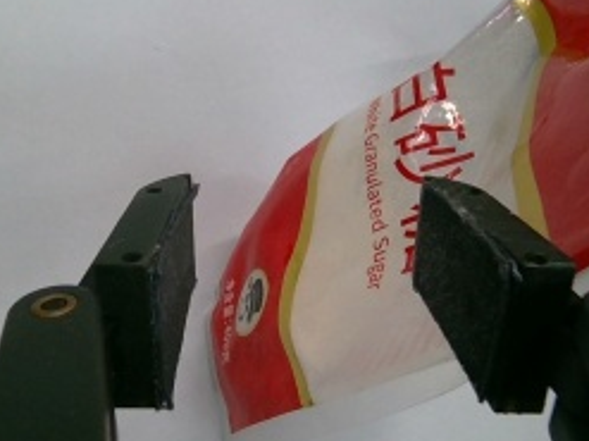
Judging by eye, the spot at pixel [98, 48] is 23.8 centimetres from the camera.
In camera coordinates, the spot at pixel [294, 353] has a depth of 15.5 centimetres.
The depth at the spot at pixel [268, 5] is 32.7 centimetres.
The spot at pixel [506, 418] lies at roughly 27.5 centimetres from the camera.
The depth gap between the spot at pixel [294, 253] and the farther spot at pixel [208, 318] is 3.5 centimetres.
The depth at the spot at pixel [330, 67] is 33.2 centimetres.
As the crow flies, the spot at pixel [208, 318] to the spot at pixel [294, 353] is 6.2 centimetres.
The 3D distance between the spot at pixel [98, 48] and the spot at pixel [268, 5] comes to 13.0 centimetres.
